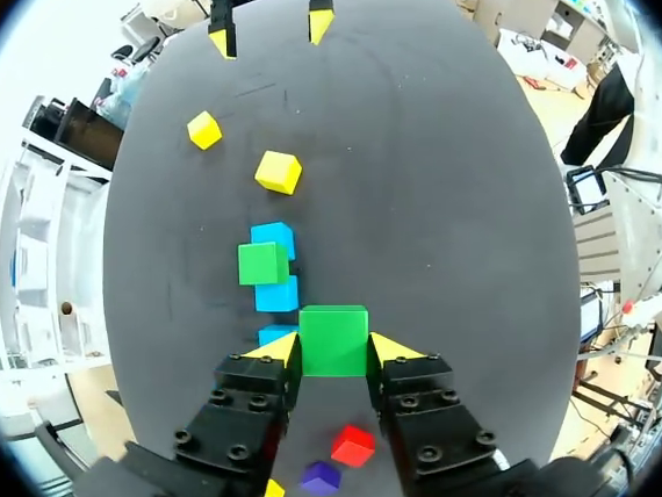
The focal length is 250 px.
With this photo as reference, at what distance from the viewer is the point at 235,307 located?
0.23 meters

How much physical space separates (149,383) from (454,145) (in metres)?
0.49

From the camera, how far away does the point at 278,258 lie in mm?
174

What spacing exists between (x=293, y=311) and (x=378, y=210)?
4.83 inches

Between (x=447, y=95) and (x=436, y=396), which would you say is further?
(x=447, y=95)

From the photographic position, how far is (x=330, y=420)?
201 mm

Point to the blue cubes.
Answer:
(276,294)

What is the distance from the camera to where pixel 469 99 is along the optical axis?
225 mm

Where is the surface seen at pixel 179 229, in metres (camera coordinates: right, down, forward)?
(-0.181, -0.022, 0.251)

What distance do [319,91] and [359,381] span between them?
0.32 m

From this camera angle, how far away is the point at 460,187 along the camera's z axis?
0.21 meters

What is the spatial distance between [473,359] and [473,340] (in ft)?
0.07

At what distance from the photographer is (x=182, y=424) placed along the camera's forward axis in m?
0.22

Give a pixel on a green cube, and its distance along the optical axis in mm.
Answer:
[333,333], 109 mm

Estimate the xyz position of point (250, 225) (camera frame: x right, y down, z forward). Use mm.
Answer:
(-82, -23, 238)

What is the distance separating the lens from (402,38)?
250 millimetres

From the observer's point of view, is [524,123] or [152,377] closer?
[524,123]

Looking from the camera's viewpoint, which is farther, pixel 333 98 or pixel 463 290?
pixel 333 98

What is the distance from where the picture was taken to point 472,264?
204mm
